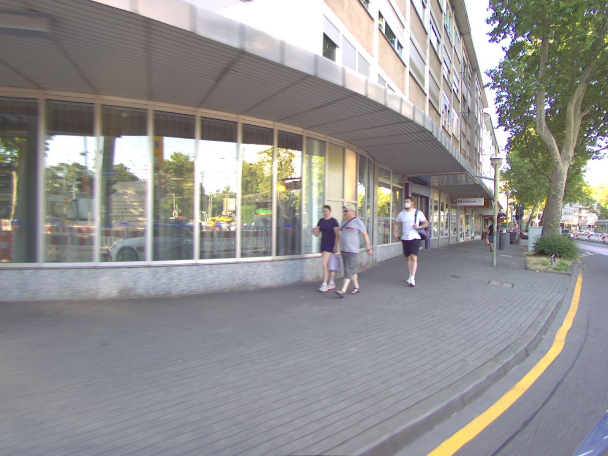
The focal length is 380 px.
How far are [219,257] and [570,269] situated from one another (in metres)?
11.9

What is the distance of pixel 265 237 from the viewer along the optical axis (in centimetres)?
744

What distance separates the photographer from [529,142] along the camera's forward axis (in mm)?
28781

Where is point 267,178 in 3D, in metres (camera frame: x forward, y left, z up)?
(7.42, 0.71, 0.94)

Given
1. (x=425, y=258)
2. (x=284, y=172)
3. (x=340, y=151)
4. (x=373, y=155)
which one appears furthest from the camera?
(x=425, y=258)

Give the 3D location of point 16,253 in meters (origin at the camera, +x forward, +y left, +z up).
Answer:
(5.88, 4.35, -0.37)

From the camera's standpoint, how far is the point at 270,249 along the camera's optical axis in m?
7.31

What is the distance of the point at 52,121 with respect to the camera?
598cm

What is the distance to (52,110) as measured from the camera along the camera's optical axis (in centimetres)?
599

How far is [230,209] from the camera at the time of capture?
23.3ft

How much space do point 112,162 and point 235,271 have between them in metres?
2.63

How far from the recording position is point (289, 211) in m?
7.86

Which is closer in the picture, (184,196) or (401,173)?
(184,196)

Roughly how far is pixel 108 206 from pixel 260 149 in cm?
279

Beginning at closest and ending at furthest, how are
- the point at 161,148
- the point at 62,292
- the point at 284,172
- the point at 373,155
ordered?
the point at 62,292, the point at 161,148, the point at 284,172, the point at 373,155

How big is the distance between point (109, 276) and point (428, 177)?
1261 cm

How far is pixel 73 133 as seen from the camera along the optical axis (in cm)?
607

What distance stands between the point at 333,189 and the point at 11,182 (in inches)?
223

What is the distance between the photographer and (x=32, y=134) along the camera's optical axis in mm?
5998

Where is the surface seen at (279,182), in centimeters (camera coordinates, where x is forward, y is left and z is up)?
(765, 48, 88)

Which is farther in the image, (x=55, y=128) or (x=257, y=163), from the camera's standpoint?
(x=257, y=163)

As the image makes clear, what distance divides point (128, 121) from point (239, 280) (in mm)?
3161

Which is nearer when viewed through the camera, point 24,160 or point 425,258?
point 24,160
